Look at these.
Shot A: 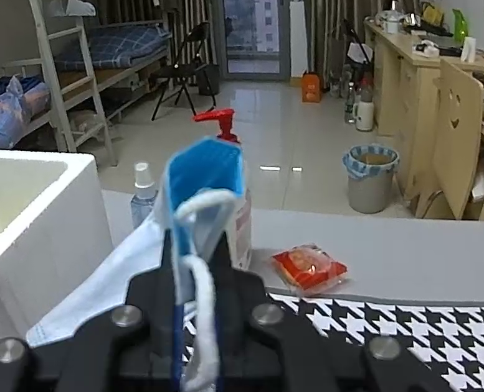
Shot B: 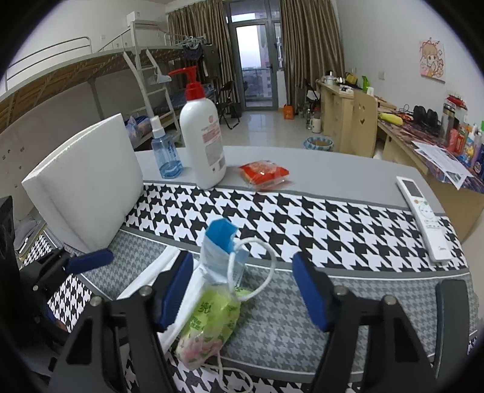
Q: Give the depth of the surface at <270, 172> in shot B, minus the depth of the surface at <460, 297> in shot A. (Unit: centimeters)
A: -10 centimeters
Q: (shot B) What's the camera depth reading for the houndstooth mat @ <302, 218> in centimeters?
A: 24 centimeters
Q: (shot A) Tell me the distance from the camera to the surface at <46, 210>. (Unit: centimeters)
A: 28 centimeters
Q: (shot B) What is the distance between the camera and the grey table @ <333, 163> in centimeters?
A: 33 centimeters
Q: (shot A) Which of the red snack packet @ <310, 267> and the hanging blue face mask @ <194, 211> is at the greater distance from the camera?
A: The red snack packet
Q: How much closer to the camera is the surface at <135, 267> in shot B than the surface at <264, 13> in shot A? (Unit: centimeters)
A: 339 centimeters
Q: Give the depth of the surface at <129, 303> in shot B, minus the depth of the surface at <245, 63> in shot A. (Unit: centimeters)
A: -386 centimeters
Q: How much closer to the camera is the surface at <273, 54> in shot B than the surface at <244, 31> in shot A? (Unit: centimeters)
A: 112 centimeters
